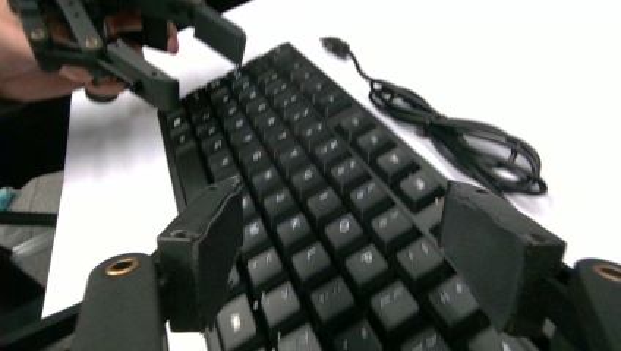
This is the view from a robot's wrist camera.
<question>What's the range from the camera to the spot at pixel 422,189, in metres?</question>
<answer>0.143</answer>
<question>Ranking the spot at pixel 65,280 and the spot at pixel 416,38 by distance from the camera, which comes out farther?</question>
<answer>spot at pixel 416,38</answer>
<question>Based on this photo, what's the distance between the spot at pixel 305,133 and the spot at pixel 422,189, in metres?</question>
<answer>0.077</answer>
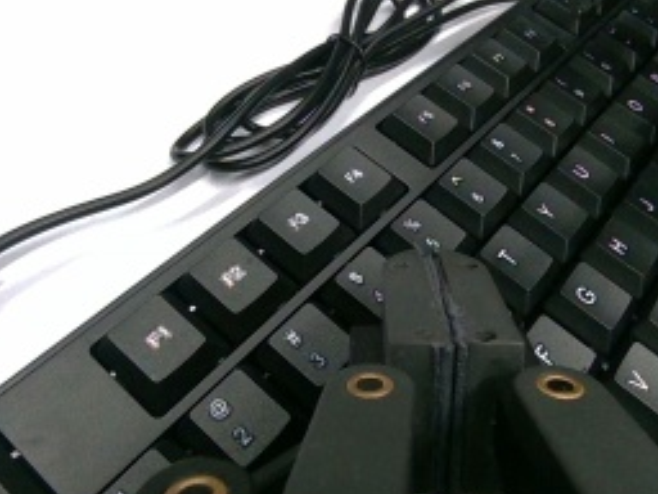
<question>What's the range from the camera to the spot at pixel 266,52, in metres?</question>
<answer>0.188</answer>
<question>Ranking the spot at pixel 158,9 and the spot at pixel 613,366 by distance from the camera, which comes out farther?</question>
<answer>spot at pixel 158,9</answer>
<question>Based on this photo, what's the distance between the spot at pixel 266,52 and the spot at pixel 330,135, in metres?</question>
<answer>0.042</answer>
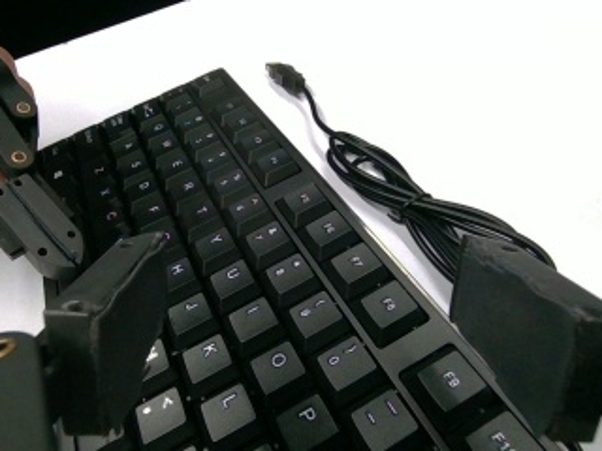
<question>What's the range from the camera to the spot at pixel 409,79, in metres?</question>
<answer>0.252</answer>
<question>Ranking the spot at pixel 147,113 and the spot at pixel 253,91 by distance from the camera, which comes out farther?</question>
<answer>spot at pixel 253,91</answer>
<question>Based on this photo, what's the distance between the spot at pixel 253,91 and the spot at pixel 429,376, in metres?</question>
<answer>0.211</answer>
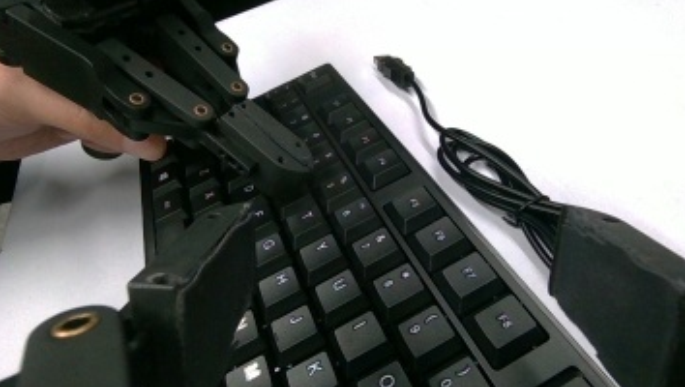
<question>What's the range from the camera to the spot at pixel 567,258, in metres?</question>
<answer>0.087</answer>
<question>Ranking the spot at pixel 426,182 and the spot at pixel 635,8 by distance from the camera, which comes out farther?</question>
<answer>spot at pixel 635,8</answer>
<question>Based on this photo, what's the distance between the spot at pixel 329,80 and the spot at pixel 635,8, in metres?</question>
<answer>0.194</answer>
